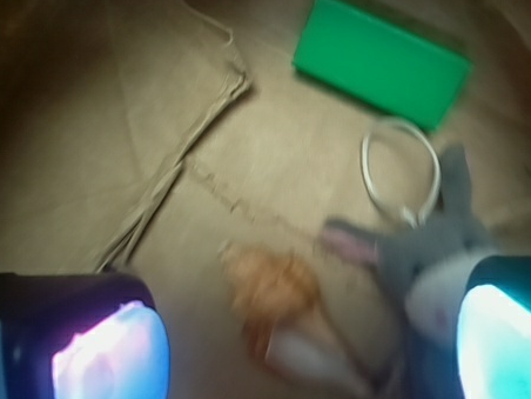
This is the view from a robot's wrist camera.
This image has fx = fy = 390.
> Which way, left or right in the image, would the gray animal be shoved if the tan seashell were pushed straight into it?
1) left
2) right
2) right
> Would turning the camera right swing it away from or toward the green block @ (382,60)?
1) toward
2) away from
1) toward
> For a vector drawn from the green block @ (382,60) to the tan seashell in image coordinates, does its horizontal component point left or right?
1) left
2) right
1) left
